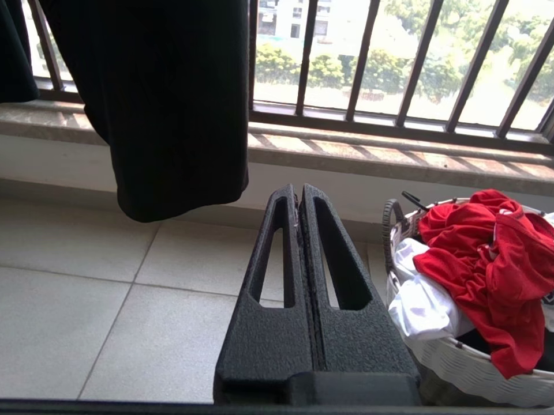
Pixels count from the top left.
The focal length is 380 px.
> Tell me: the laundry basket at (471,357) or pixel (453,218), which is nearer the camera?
the laundry basket at (471,357)
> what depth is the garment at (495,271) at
approximately 48.0 centimetres
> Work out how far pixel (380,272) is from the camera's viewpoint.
approximately 102.0 centimetres
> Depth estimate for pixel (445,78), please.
approximately 91.0 centimetres
